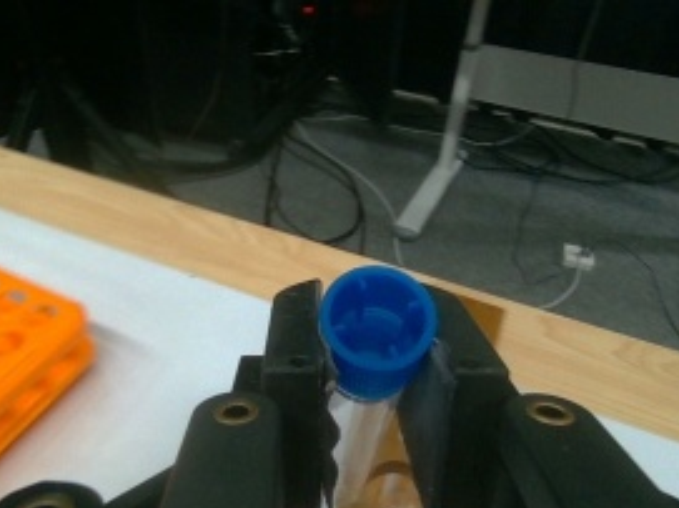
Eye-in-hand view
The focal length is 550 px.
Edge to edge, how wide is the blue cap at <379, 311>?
17 millimetres.
